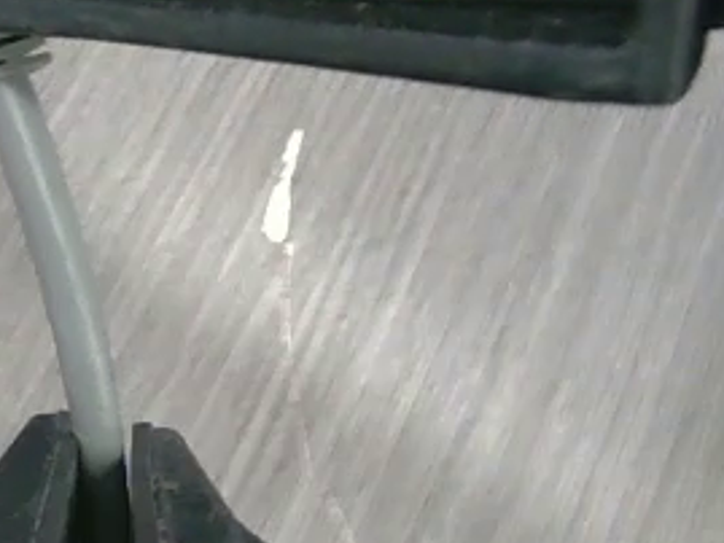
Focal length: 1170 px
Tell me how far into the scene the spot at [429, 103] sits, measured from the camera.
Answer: 28.6 centimeters
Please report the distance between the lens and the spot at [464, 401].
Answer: 27.5 centimeters
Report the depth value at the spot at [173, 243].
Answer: 24.6 centimeters
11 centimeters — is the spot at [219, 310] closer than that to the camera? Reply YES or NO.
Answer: NO
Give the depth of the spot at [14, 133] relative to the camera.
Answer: 11.6 centimeters
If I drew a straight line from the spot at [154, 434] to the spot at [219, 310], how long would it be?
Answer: 11.6 centimeters
